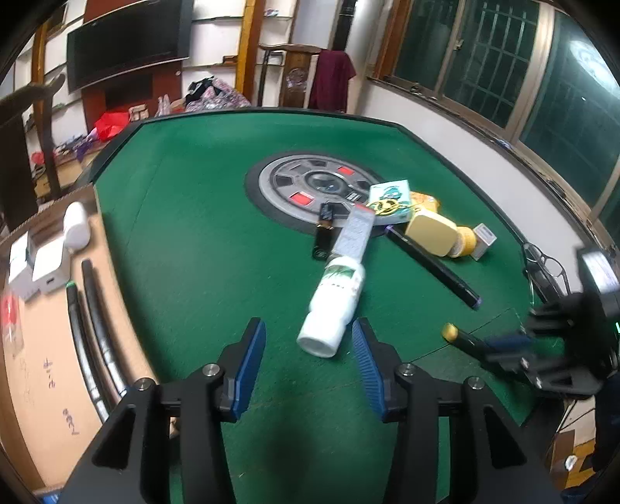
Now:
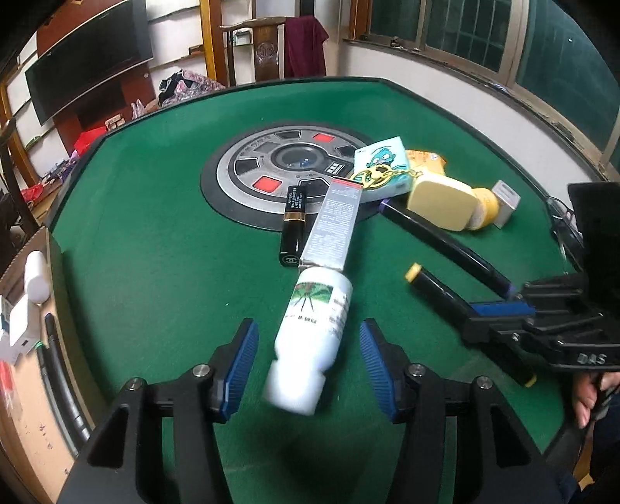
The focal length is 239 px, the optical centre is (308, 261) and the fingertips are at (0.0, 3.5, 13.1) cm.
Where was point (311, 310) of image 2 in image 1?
[341, 281]
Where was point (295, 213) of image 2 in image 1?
[326, 222]
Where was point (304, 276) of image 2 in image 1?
[335, 261]
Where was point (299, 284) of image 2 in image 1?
[331, 266]
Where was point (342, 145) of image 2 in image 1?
[360, 179]
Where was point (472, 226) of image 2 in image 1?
[453, 254]
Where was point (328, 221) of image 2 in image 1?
[351, 231]
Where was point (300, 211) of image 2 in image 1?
[330, 222]
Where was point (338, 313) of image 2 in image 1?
[357, 287]
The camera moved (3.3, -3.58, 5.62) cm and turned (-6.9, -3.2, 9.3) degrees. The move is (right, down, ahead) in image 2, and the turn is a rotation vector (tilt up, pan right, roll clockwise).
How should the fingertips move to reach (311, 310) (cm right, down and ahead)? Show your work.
Match in image 1: (341, 281)
Lens distortion: small
Without the rotation = (341, 281) rotated by (6.9, 3.2, -9.3) degrees = (355, 246)
Parallax in y = 246 - 310 = -64 px
Pixels from centre = 246 - 261 = -15 px
Depth = (focal length · move down - pixels from centre · move ahead) / parallax = (239 · (-3.58) - (-15) · 5.62) / (-64) = (-855.62 - (-84.3)) / (-64) = -771.32 / (-64) = 12.1 cm
Right of the camera = (x - centre x) · depth / focal length = (311 - 308) · 12.1 / 239 = 0.2 cm
Down from the camera = (y - centre y) · depth / focal length = (310 - 261) · 12.1 / 239 = 2.5 cm
From the fingertips = (right, down, depth) - fingertips = (0.2, 2.5, 12.1) - (0.0, 3.5, 13.1) = (0.2, -1.0, -1.0) cm
Is that point where the fingertips would close? maybe
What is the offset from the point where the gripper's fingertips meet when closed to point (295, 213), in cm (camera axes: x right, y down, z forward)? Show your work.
Match in image 1: (326, 222)
Lens distortion: small
Without the rotation = (326, 222) rotated by (6.9, 3.2, -9.3) degrees = (331, 188)
Parallax in x = 331 - 295 = 36 px
Pixels from centre = 331 - 308 = 23 px
Depth = (focal length · move right - pixels from centre · move ahead) / parallax = (239 · 3.3 - 23 · 5.62) / 36 = (788.7 - 129.26) / 36 = 659.44 / 36 = 18.3 cm
Right of the camera = (x - centre x) · depth / focal length = (295 - 308) · 18.3 / 239 = -1.0 cm
Down from the camera = (y - centre y) · depth / focal length = (213 - 261) · 18.3 / 239 = -3.7 cm
From the fingertips = (right, down, depth) - fingertips = (-1.0, -3.7, 18.3) - (0.0, 3.5, 13.1) = (-1.0, -7.2, 5.2) cm
Is that point where the fingertips would close? no
